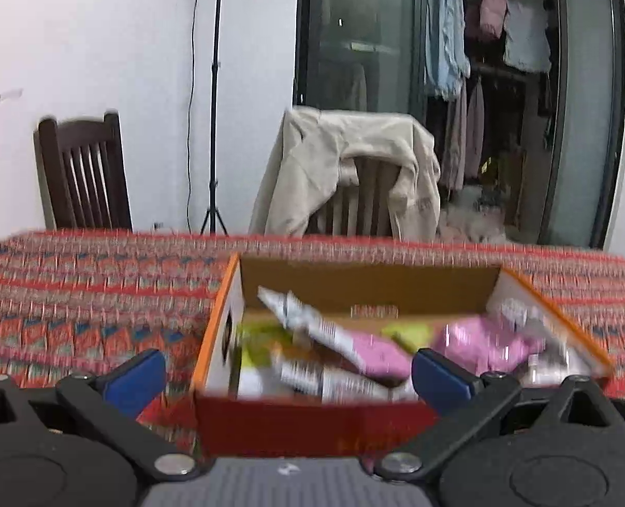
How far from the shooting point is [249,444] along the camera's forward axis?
0.22 metres

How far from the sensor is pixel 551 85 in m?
2.73

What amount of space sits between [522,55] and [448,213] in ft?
5.33

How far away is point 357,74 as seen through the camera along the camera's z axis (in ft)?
6.34

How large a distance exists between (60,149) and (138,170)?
540mm

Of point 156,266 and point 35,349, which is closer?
point 35,349

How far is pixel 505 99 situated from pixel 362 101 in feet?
7.04

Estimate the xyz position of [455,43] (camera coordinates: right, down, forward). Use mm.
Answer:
(998, -1425, 2237)

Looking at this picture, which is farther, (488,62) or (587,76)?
(488,62)

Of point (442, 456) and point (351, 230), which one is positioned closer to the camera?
point (442, 456)

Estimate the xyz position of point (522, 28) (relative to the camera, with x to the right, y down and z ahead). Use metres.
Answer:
(1.672, -1.751, 2.322)

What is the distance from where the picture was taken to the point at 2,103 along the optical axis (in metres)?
0.53

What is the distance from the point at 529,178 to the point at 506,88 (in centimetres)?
91.7

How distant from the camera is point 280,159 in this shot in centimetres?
118.7

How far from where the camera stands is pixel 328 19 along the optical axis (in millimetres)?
1780

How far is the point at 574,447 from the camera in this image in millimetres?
54

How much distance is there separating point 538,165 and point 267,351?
3.79 m

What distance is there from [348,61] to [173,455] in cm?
213.5

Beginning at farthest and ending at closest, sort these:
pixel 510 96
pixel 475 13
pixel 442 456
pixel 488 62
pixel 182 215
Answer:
pixel 510 96, pixel 488 62, pixel 475 13, pixel 182 215, pixel 442 456

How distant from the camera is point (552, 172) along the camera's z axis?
2.15m

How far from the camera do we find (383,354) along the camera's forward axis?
13.15 inches

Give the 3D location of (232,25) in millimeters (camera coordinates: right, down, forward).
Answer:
(-359, -1074, 1567)

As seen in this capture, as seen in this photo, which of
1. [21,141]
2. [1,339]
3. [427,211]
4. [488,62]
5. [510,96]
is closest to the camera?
[1,339]
